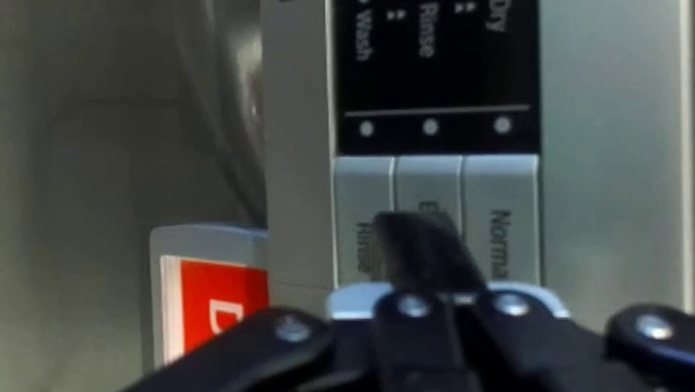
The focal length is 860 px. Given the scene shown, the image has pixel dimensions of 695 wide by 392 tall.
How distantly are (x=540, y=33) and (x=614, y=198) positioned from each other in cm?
3.6

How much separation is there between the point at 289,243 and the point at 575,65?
81mm

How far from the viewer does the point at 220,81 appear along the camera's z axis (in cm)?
24.4

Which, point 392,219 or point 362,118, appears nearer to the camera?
point 392,219

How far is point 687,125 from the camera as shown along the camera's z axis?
16.3cm

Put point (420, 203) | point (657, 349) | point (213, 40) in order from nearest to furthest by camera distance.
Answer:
point (657, 349) → point (420, 203) → point (213, 40)

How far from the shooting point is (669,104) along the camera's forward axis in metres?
0.16

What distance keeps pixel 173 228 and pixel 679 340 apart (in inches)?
6.41

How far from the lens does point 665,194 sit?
0.544ft

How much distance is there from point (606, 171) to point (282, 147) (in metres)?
0.08

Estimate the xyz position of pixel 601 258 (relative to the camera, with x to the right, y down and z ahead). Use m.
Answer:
(0.049, 0.012, 0.173)

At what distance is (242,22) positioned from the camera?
0.23 meters

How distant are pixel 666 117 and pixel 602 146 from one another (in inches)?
0.50

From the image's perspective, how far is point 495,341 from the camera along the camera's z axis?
4.82 inches

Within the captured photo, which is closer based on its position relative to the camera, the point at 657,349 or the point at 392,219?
the point at 657,349

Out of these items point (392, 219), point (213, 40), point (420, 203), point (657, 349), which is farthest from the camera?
point (213, 40)

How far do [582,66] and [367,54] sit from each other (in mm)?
49

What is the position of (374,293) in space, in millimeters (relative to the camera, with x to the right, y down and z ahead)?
(4, 16, 147)

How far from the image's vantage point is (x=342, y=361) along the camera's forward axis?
0.410 feet

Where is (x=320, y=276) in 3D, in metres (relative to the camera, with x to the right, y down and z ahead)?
(-0.007, 0.019, 0.210)

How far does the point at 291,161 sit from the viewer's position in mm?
212

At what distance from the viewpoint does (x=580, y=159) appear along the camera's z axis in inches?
6.86

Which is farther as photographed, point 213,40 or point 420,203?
point 213,40
